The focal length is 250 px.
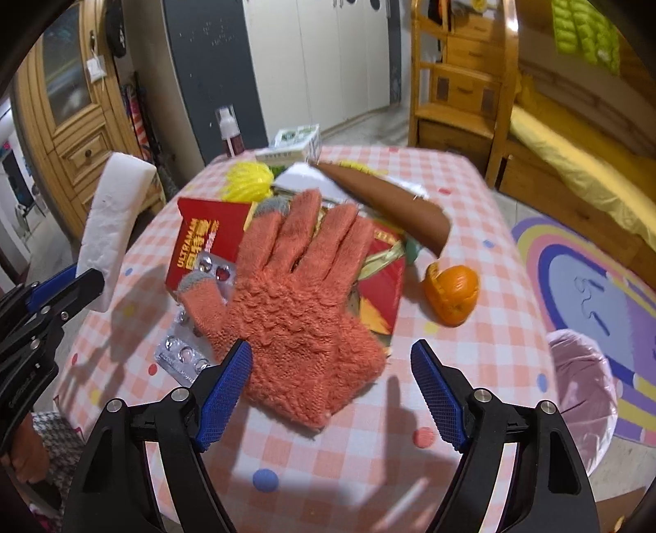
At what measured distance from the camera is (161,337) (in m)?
0.164

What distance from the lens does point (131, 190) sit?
0.103 metres

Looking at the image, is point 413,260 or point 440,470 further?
point 413,260

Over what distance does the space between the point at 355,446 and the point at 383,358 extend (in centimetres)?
5.1

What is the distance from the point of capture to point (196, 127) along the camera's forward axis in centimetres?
80.0

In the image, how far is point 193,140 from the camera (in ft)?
2.772

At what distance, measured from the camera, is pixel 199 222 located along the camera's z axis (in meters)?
0.184

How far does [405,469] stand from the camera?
0.332 ft

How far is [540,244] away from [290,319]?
3.583 ft

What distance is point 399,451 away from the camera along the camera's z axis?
0.356 ft

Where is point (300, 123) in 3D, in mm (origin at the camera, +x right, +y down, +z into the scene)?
(-184, -912, 1279)

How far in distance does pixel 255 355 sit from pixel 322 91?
1.670m

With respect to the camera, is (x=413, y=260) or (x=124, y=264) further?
(x=124, y=264)

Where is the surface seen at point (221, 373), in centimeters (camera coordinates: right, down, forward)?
(-4.1, 3.5, 8.4)

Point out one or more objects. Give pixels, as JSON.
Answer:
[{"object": "slab", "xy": [115, 222]}]

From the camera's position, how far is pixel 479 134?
911mm

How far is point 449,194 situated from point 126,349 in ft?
1.178

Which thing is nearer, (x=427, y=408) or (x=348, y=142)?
(x=427, y=408)
